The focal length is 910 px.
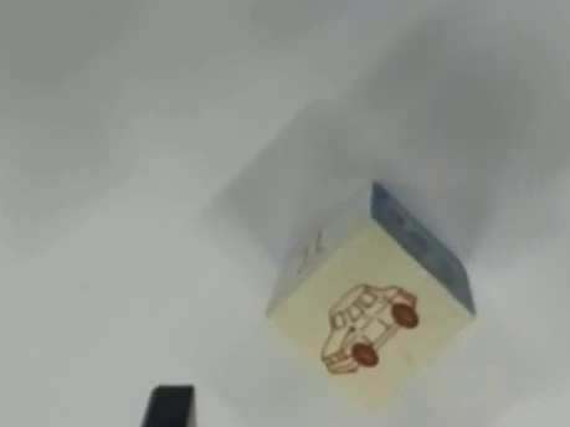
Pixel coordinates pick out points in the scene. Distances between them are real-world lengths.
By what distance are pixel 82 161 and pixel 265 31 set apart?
0.05m

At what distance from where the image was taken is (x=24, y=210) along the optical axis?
0.21m

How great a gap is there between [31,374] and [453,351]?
10.5 centimetres

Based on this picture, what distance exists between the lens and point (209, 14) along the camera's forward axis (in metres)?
0.20

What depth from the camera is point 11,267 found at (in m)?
0.22

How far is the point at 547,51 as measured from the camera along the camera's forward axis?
0.628 feet

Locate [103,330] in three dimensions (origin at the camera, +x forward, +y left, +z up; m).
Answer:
(0.221, 0.044, -0.029)

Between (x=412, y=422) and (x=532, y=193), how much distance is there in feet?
0.21

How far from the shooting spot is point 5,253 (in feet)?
0.71

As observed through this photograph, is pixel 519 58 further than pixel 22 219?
No

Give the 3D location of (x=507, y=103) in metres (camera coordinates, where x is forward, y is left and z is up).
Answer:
(0.195, -0.047, 0.023)

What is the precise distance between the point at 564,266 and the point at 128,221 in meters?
0.10

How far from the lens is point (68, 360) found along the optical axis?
224 mm

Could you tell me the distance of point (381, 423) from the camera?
22.1 centimetres

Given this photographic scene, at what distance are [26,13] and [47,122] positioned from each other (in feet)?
0.08

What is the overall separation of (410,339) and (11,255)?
9.9cm

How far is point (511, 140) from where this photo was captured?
0.20 meters

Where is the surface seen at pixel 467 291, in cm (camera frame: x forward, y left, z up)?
(19.0, -3.8, -1.6)

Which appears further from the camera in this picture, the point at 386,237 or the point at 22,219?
the point at 22,219

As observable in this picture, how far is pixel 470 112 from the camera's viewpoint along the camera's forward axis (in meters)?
0.20
